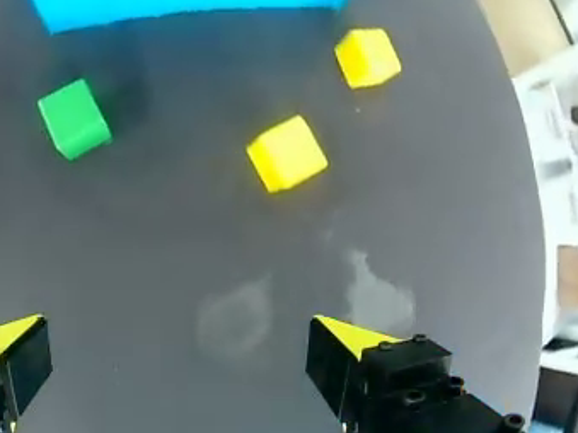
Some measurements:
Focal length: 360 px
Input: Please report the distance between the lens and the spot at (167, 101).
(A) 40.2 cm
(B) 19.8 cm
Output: B
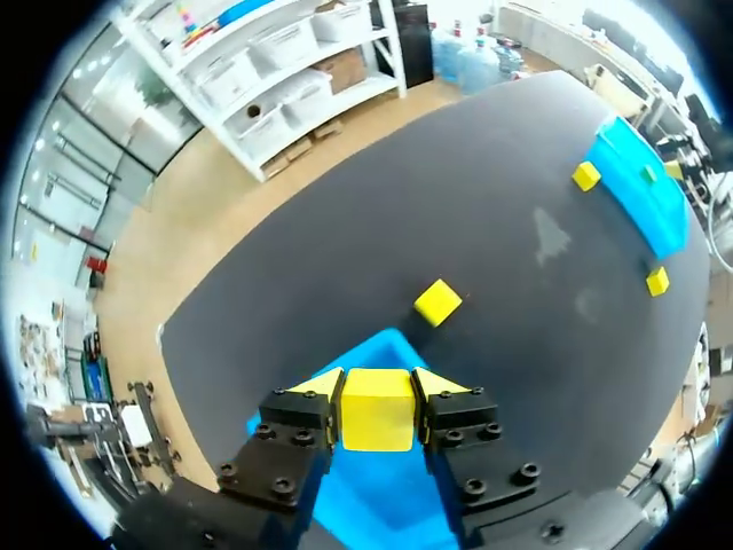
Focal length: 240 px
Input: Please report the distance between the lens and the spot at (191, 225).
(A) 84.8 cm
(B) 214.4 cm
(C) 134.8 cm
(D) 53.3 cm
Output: C
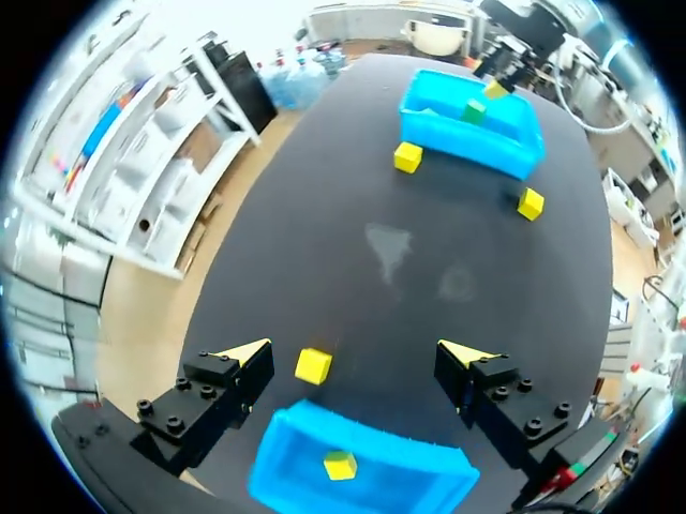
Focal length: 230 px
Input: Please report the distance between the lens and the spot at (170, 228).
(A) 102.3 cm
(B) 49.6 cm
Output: A
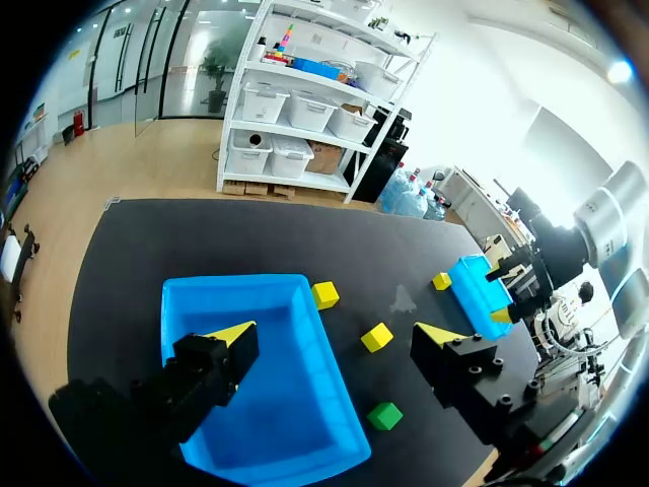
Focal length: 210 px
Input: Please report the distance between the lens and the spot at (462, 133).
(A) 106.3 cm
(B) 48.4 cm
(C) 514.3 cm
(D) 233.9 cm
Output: D
